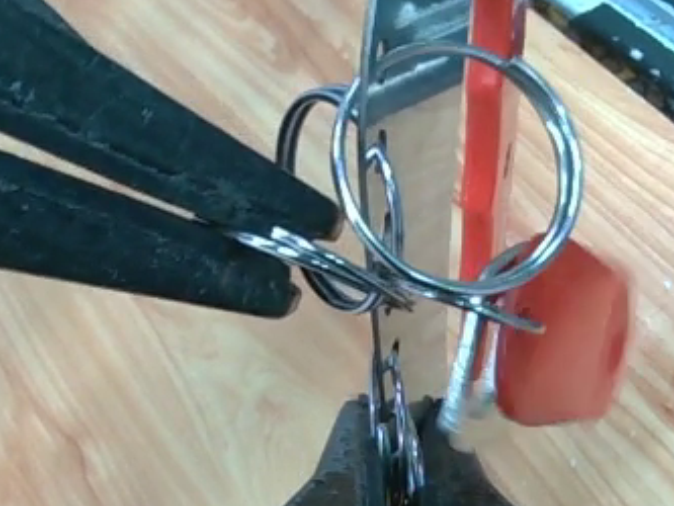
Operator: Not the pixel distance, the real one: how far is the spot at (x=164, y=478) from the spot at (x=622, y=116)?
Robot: 21.6 cm
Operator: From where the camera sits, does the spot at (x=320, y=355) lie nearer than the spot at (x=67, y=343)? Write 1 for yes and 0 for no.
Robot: 1
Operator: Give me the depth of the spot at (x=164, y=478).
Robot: 34.0 cm
